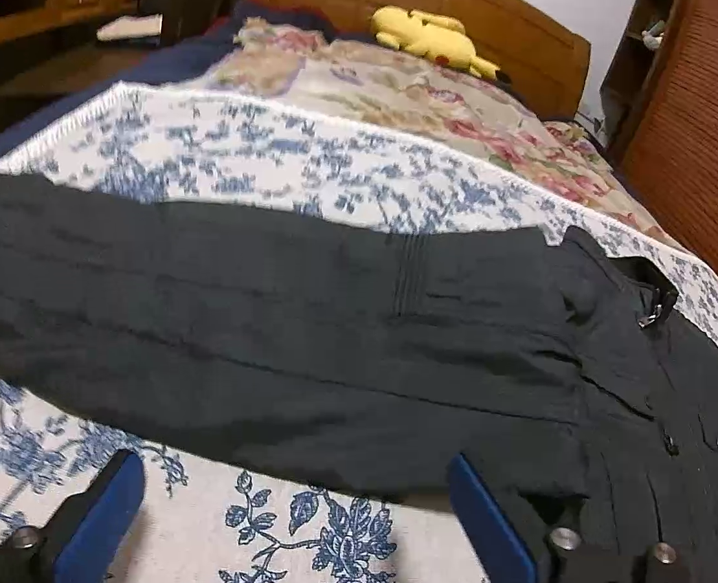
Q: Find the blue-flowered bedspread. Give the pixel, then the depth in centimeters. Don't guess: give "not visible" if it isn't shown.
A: (x=279, y=568), 10.3cm
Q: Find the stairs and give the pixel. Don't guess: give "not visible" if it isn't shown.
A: not visible
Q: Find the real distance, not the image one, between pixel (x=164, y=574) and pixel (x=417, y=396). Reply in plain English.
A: Looks like 12.0cm.
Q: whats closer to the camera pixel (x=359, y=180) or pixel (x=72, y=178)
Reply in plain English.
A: Looks like pixel (x=72, y=178).
